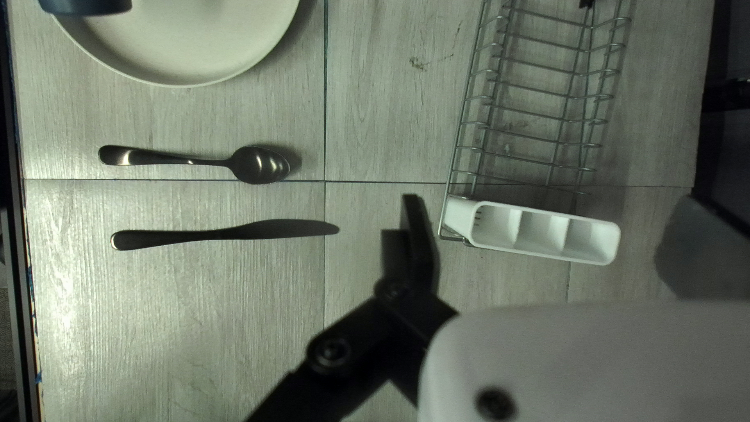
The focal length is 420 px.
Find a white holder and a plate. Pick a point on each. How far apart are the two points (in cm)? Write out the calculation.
White holder: at (506, 227), depth ≈ 41.0 cm
Plate: at (178, 43), depth ≈ 42.9 cm
Difference in the image plane ≈ 37.8 cm
Depth difference = 42.9 - 41.0 = 1.9 cm
Distance = √(difference in the image plane² + depth difference²) = √(37.8² + 1.9²) = 37.8 cm
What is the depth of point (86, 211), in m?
0.44
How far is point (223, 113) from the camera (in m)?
0.44
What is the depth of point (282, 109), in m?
0.45
